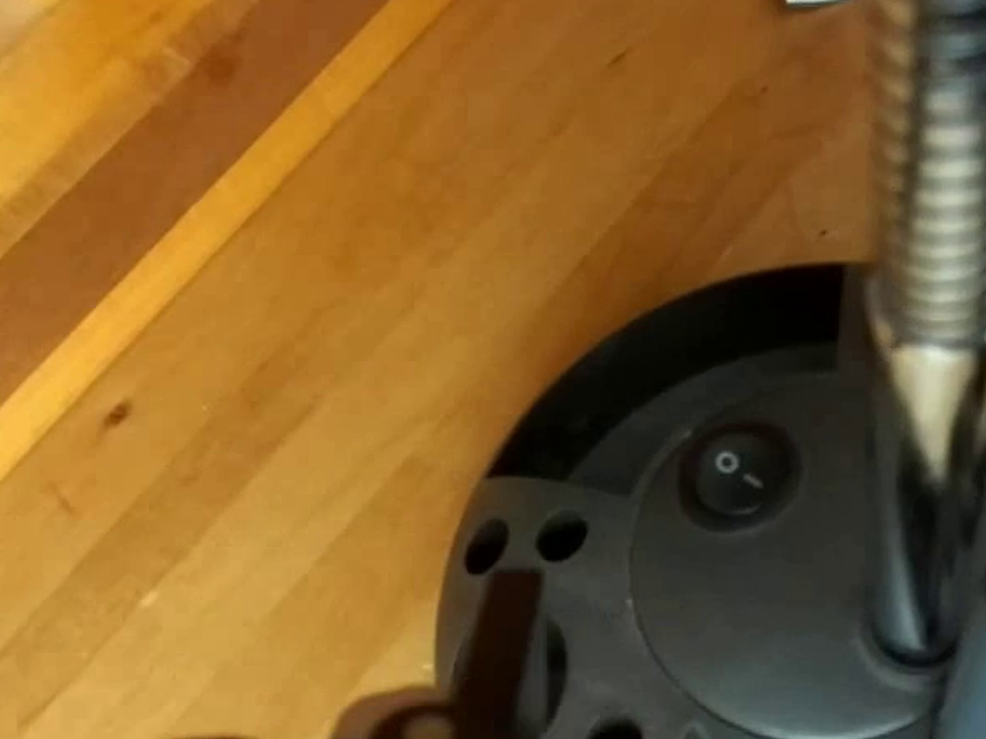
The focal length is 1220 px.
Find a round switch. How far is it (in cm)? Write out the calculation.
Position in the image: (739, 458)
Opposite edges: (683, 476), (794, 476)
Size in the image = 794 - 683 = 111 px
Actual size ≈ 1.9 cm
Depth = focal length × actual size / size in the image = 1220 × 1.9 / 111 = 20.9 cm
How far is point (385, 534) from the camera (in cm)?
32.2
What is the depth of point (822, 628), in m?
0.190
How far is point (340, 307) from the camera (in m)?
0.353
